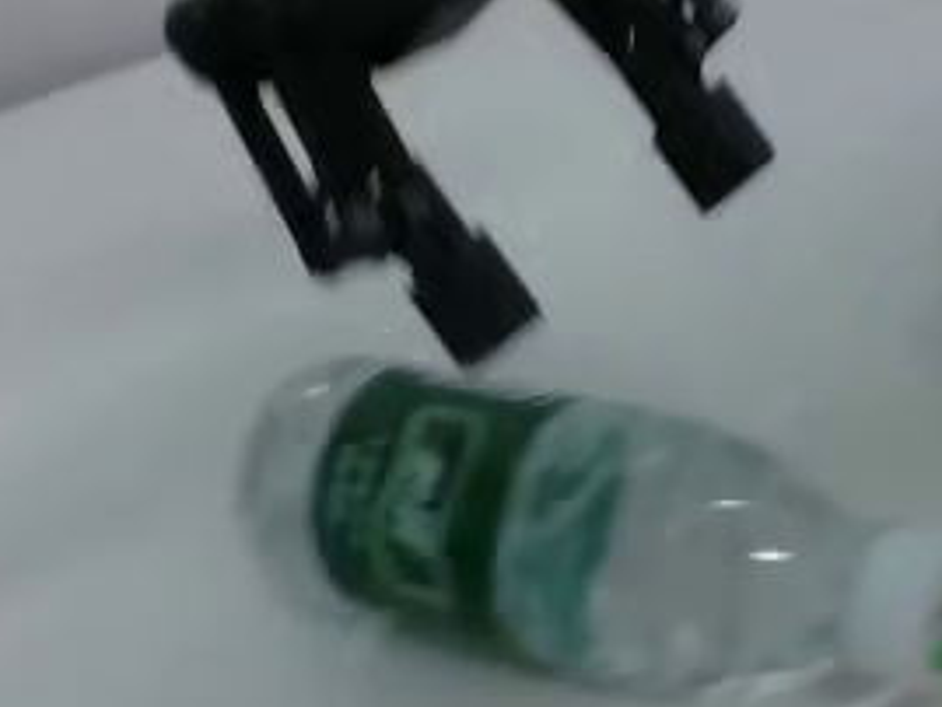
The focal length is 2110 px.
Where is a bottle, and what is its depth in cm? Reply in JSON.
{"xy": [614, 547], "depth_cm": 44.5}
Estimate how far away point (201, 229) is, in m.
0.738
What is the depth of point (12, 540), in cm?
57.9
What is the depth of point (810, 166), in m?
0.702
